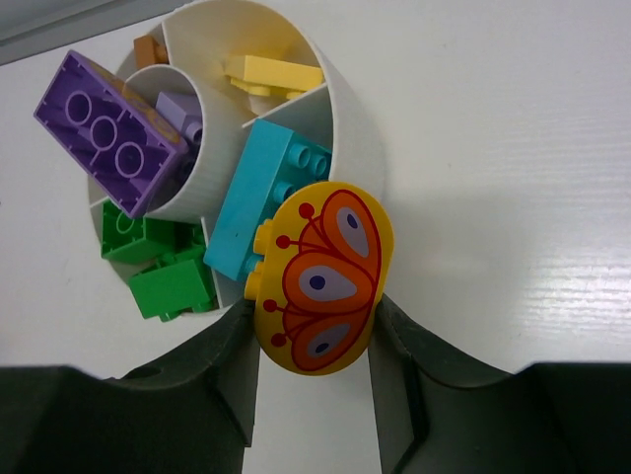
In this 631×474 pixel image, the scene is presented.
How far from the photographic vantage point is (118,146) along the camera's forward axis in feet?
0.480

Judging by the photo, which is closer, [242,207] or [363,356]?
[242,207]

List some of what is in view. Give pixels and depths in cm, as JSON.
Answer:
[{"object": "teal brick", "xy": [258, 206], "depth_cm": 15.6}, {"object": "yellow brick", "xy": [271, 74], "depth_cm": 18.2}, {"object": "purple brick", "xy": [109, 129], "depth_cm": 15.1}]

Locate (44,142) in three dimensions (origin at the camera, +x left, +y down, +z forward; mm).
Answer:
(278, -97, 386)

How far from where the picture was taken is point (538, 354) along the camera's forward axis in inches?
7.70

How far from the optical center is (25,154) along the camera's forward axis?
0.399 metres

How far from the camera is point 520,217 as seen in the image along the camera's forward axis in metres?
0.204

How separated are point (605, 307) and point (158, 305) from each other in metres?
0.215

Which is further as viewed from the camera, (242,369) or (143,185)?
(143,185)

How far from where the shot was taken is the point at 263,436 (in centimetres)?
25.9

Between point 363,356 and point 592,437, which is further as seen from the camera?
point 363,356

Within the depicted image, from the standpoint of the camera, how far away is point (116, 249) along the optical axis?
188 mm

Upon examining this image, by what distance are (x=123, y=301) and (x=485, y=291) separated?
280 millimetres

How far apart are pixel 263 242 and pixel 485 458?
85 mm

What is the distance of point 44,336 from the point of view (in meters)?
0.365

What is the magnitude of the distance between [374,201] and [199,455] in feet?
0.276

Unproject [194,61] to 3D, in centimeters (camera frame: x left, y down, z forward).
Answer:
(6.4, -9.0, 19.4)

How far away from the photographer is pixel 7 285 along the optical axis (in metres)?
0.397
